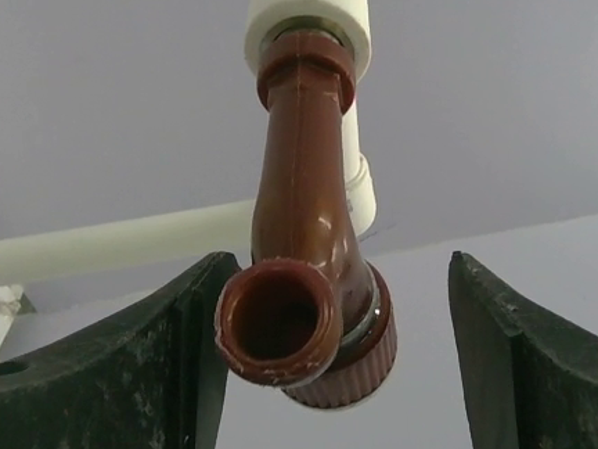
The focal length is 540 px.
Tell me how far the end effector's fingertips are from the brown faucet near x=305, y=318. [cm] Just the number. 6.3
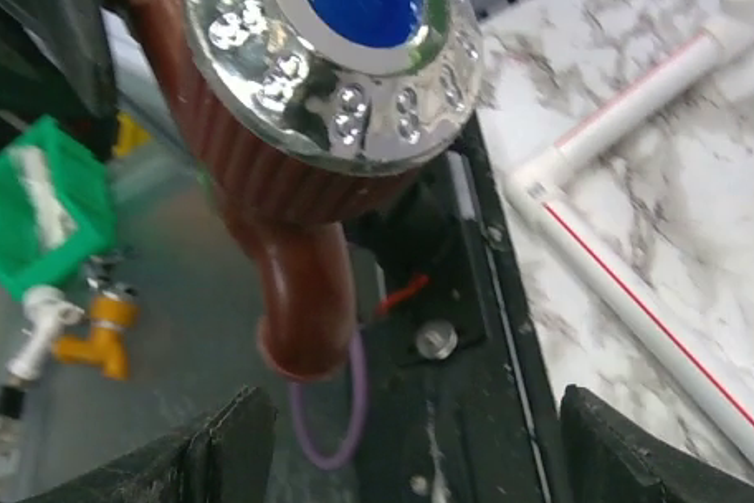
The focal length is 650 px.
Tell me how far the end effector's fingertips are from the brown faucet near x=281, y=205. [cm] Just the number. 7.2
